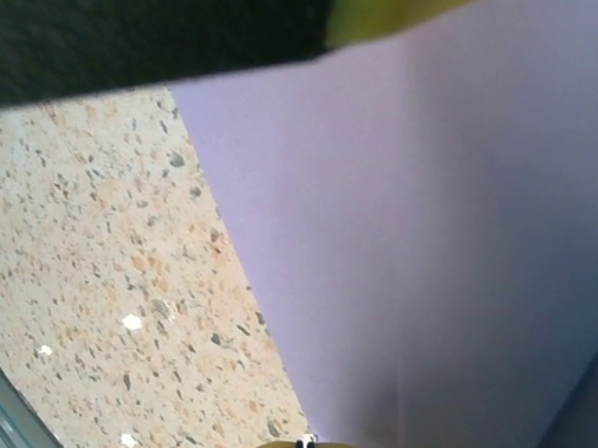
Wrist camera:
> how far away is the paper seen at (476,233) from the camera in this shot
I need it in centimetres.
Approximately 6.5 cm.
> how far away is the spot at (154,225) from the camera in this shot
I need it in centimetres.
Approximately 12.6 cm.
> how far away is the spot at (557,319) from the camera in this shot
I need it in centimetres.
Approximately 6.8 cm.
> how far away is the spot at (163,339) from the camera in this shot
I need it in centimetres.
Approximately 13.5 cm.
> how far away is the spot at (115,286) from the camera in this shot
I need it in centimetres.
Approximately 14.5 cm.
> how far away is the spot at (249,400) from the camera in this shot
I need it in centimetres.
Approximately 11.7 cm.
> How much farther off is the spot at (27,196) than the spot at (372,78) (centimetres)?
Approximately 9.8 cm.
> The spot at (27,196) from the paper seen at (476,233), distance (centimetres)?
Approximately 14.9 cm.
